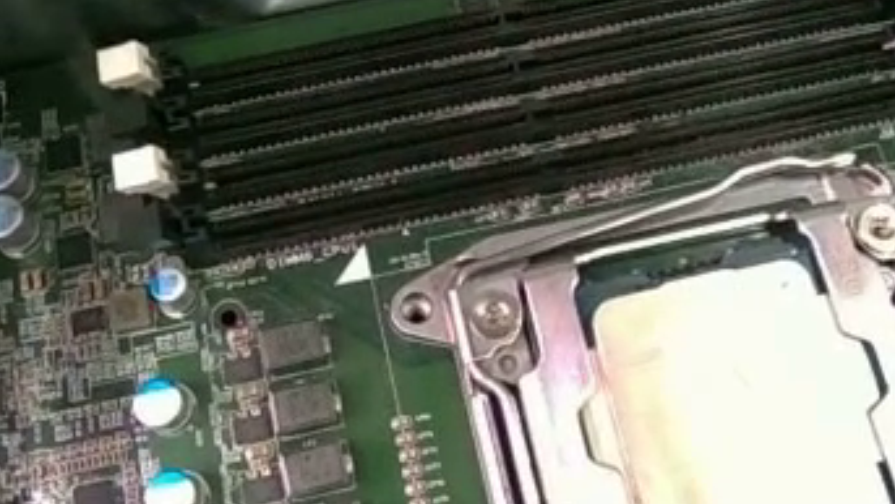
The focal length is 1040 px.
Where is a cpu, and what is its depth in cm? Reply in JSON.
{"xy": [747, 390], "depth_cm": 16.8}
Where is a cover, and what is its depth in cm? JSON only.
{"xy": [577, 460], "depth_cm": 16.6}
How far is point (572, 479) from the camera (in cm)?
16.6
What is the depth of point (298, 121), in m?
0.189
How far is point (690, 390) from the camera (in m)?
0.168
